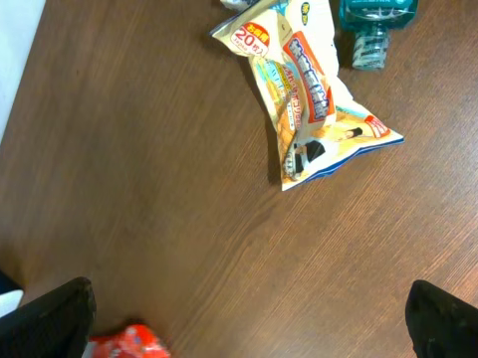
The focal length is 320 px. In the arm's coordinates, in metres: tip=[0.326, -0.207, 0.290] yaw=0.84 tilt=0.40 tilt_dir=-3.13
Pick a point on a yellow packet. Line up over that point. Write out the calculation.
Yellow packet: at (279, 34)
Going straight down, the gripper lands at: (317, 180)
Gap right in the picture ~ -0.038 m
Gap up in the picture ~ 0.142 m
Picture right, in the arm's axes = (cos(yaw), sin(yaw)) = (cos(0.84), sin(0.84)) = (0.667, 0.745)
Picture up, in the arm's axes = (-sin(yaw), cos(yaw)) = (-0.745, 0.667)
Move = gap right * picture right + gap up * picture up = -0.038 * (0.667, 0.745) + 0.142 * (-0.745, 0.667) = (-0.131, 0.066) m
Target = tip + move = (0.326, -0.207) + (-0.131, 0.066) = (0.195, -0.141) m
Length of the move = sqrt((-0.131)**2 + 0.066**2) = 0.147 m
Lined up before the move (within 0.02 m)? 0.147 >= 0.02, so no
